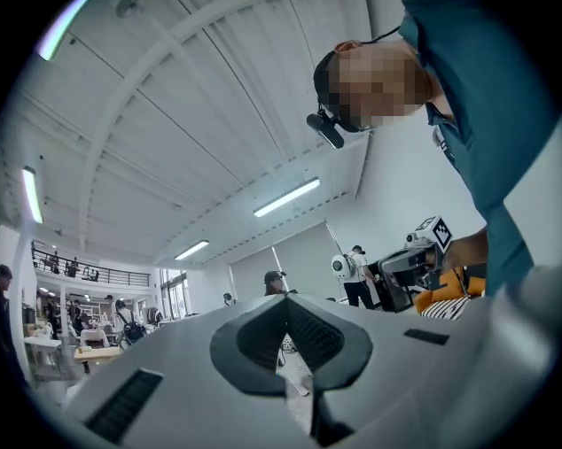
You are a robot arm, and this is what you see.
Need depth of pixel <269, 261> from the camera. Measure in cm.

Close to 371.9 cm.

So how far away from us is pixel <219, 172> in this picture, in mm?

The depth is 1600 mm.

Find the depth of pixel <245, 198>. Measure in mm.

Maybe 2220 mm.

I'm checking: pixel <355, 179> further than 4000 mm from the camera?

No

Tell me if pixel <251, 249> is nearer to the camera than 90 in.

No

